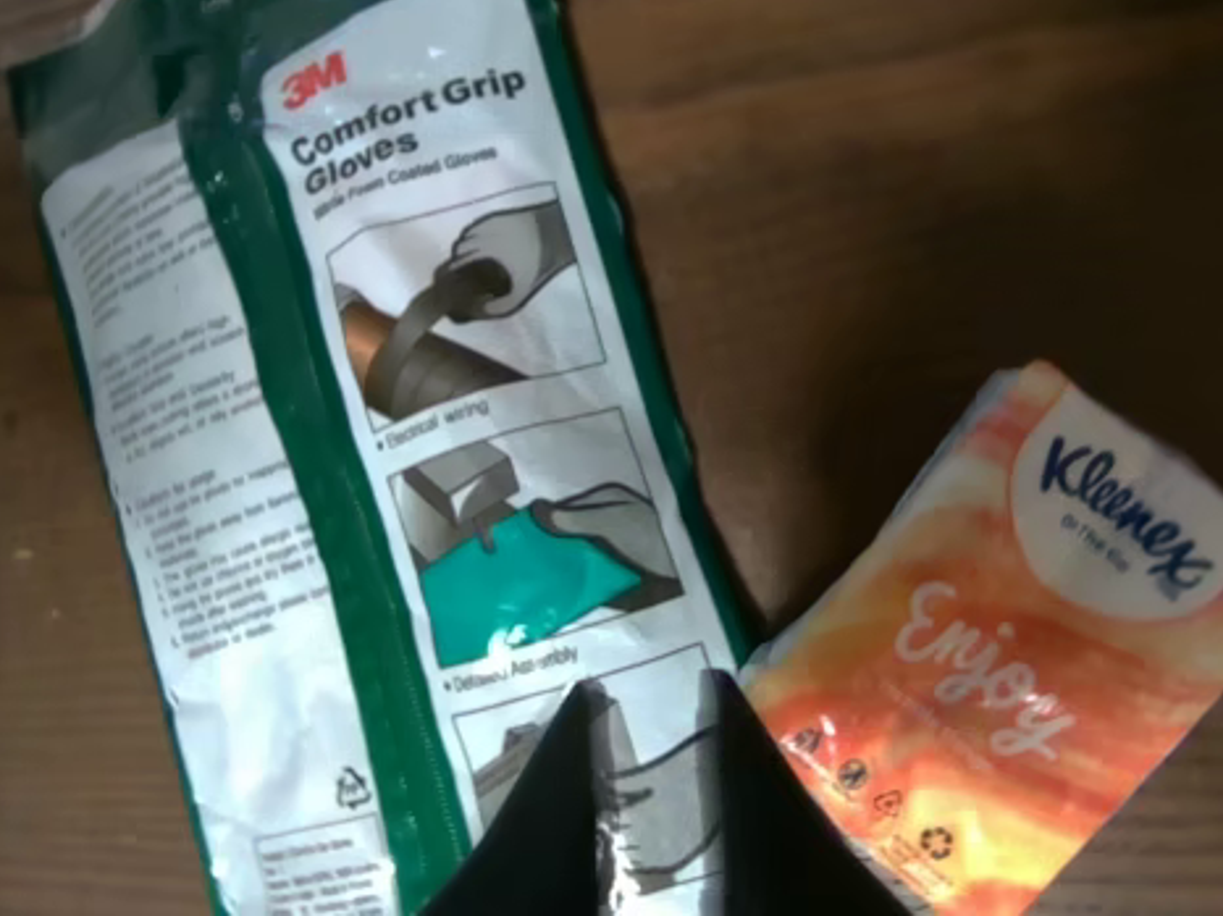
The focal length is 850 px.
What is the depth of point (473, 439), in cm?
16.0
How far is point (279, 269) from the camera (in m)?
0.176
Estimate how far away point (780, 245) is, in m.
0.165
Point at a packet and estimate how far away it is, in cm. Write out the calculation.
Position in the image: (1056, 604)
Edges: (883, 531), (1156, 765)
Span in the image = √((1156 - 883)² + (765 - 531)²) = 360 px
Actual span ≈ 5.1 cm
Depth = focal length · actual span / span in the image = 850 · 5.1 / 360 = 12.0 cm
